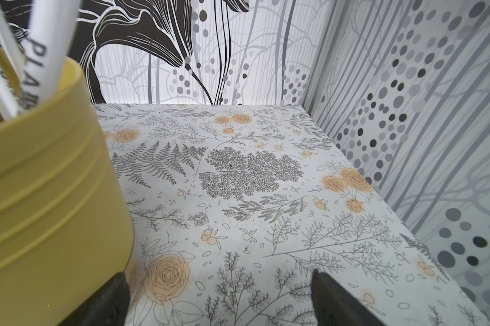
How far across, left or right, is the plain yellow cylindrical cup from the jaws?
A: right by 7.1 cm
B: left by 7.1 cm

B

For this image, determine the depth of the plain yellow cylindrical cup.
A: 7.6 cm
B: 11.4 cm

A

